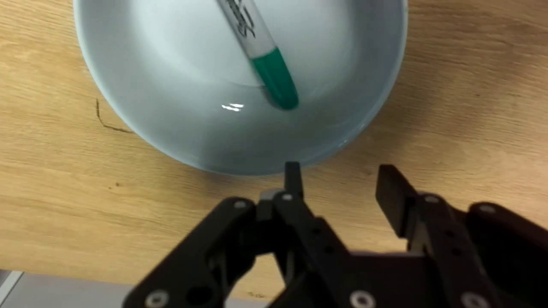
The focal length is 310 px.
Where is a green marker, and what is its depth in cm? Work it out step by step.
Position in the image: (278, 75)
Edge pixels: (249, 57), (275, 44)
Size in pixels = sqrt((275 - 249)**2 + (57 - 44)**2) = 29 px
Physical size ~ 2.1 cm
Distance = focal length * physical size / size in pixels = 310 * 2.1 / 29 = 22.4 cm
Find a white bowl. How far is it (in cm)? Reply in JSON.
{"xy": [180, 84], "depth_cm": 23.6}
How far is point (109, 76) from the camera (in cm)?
18.6
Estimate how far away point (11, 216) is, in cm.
33.6
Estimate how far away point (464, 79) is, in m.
0.256
